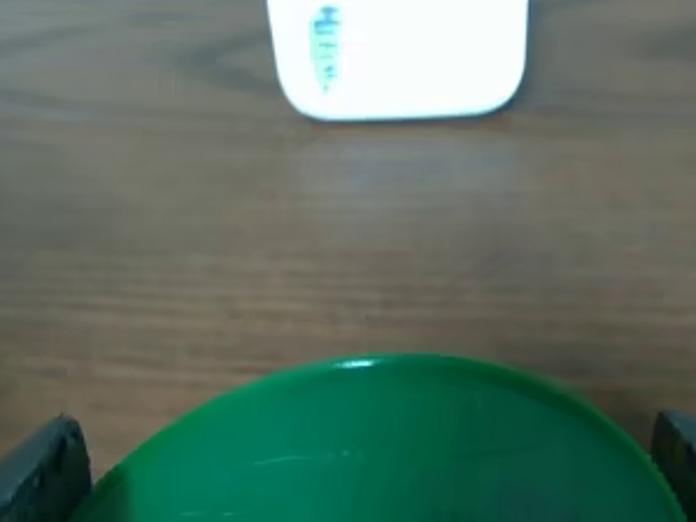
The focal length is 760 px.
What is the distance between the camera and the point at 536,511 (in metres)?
0.076

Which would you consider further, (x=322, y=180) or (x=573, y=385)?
(x=322, y=180)

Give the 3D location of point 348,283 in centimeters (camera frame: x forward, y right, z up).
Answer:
(23.3, 0.0, -0.6)

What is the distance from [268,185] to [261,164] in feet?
0.038

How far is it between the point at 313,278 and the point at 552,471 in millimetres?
161

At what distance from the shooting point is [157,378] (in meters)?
0.216

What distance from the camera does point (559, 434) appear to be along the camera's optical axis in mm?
80

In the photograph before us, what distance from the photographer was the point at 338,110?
0.276m

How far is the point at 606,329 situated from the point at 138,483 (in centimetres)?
15.8

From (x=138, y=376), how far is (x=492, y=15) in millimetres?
160

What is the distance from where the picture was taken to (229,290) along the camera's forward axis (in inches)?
9.28

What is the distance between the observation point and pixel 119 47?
0.343 m

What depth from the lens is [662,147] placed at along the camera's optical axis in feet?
0.849

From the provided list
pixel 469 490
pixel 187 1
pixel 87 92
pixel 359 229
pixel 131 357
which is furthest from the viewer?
pixel 187 1

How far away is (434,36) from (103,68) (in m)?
0.158

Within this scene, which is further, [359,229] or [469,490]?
[359,229]

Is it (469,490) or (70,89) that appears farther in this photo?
(70,89)

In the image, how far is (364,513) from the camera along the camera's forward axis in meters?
0.079

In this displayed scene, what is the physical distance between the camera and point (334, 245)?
243mm

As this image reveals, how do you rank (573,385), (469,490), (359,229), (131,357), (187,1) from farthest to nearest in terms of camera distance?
(187,1)
(359,229)
(131,357)
(573,385)
(469,490)

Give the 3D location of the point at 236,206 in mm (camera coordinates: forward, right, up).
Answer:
(261, -38, 19)

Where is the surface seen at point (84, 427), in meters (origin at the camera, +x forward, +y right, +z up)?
(0.208, -0.071, -0.045)

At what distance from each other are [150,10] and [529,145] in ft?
0.676
